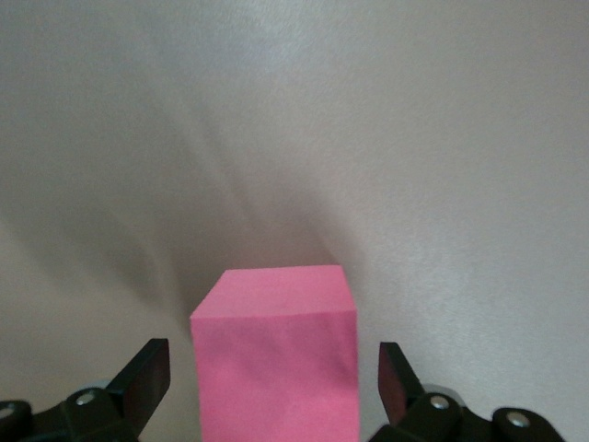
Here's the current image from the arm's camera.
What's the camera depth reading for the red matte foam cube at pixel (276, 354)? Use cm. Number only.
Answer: 12.5
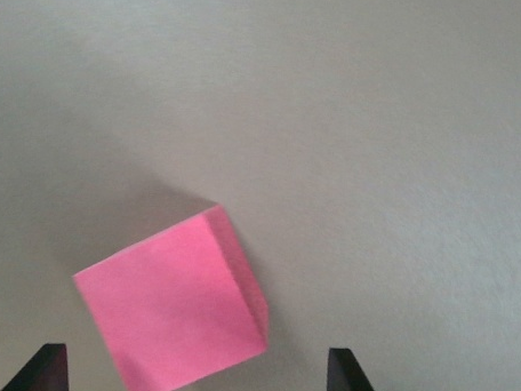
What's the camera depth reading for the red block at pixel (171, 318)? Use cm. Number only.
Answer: 17.3
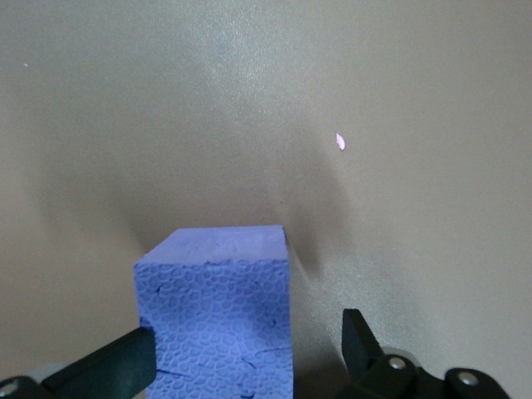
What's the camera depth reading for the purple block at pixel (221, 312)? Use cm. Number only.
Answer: 12.2
